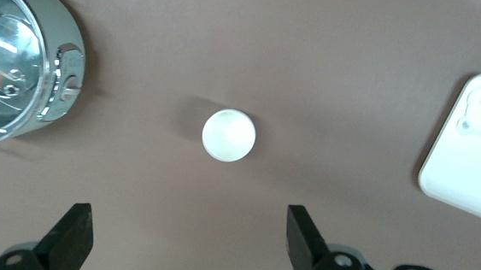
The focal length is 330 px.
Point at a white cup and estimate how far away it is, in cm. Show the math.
Position in the image: (229, 130)
Edges: (209, 154), (248, 116)
Size in pixels = √((248 − 209)² + (154 − 116)²) = 54 px
True size ≈ 7.9 cm
Distance from the camera = focal length × true size ÷ size in pixels = 330 × 7.9 ÷ 54 = 48.3 cm
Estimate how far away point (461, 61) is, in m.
0.54
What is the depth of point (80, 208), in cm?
14.4
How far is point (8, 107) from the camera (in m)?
0.52
